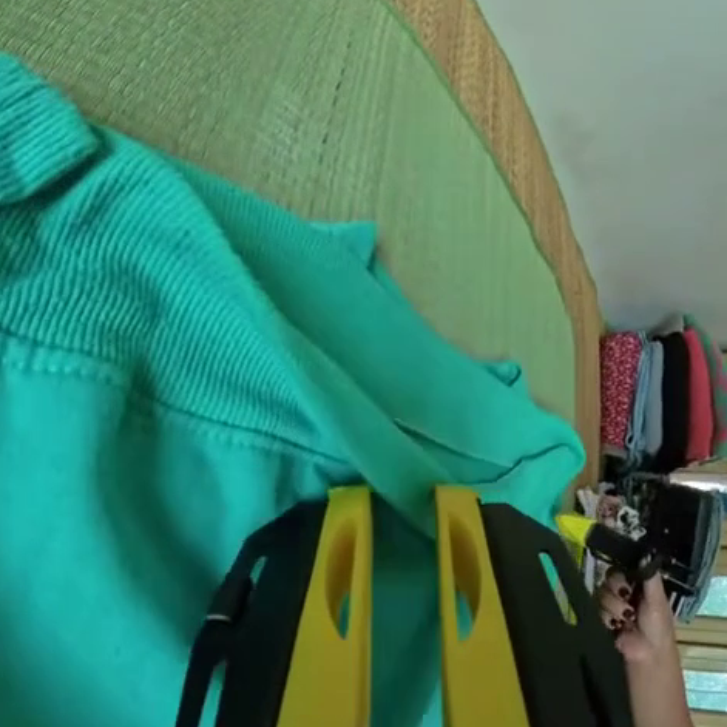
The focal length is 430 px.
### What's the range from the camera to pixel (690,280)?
103.0 centimetres.

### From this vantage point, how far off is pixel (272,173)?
19.0 centimetres.

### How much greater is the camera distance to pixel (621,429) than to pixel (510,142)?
53.6 centimetres.

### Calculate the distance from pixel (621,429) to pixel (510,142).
87.6 centimetres.

